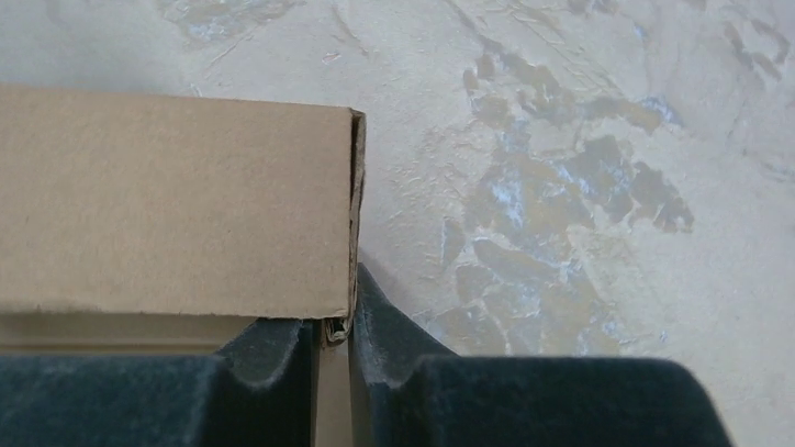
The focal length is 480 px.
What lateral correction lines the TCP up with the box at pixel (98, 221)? My estimate is 4.9 cm left.
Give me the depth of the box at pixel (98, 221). About 10.0 cm.
